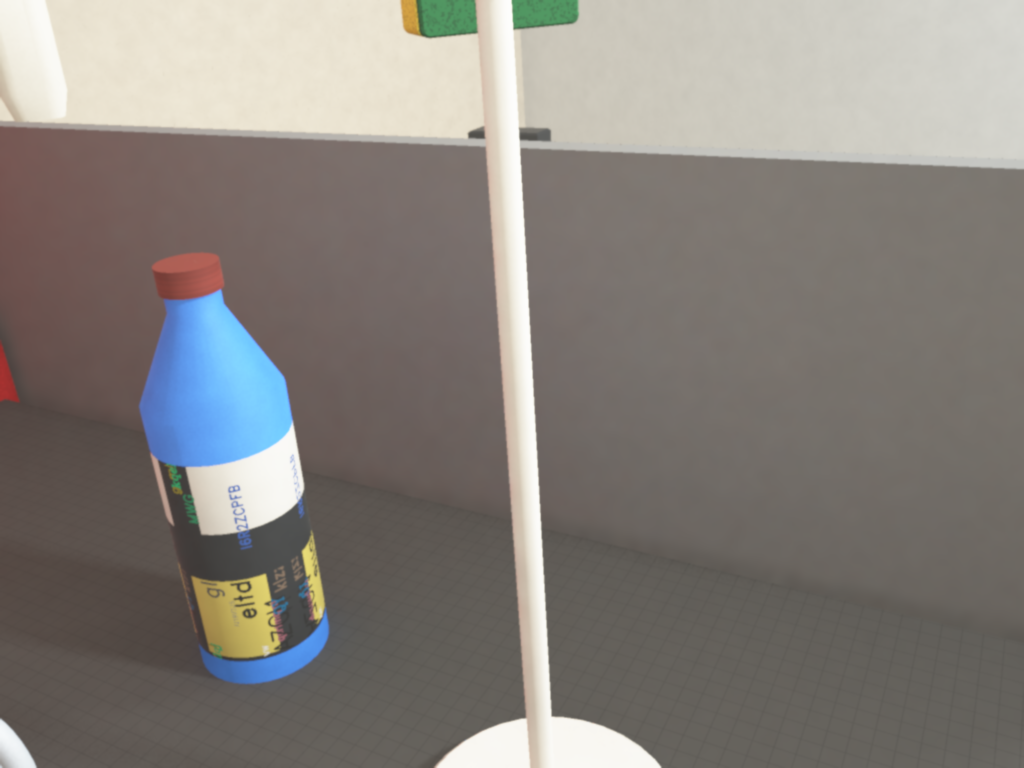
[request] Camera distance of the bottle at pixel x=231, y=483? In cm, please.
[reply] 45.0 cm from the camera.
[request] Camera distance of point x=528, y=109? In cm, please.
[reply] 422.4 cm from the camera.
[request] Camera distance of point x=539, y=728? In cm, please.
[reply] 37.1 cm from the camera.
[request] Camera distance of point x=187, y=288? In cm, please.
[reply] 42.8 cm from the camera.
